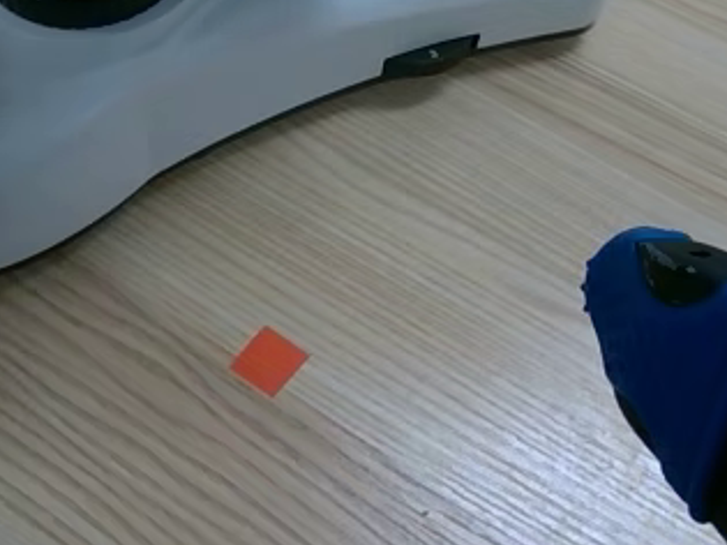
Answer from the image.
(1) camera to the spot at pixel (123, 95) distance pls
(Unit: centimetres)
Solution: 27.8 cm.
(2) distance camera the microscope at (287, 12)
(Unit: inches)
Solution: 12.1 in.
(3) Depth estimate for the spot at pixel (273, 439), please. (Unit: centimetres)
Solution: 29.3 cm.
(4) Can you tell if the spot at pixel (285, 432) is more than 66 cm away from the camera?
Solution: Nope.
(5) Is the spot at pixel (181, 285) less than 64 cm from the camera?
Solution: Yep.
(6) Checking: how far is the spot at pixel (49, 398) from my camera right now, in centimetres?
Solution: 29.2 cm.
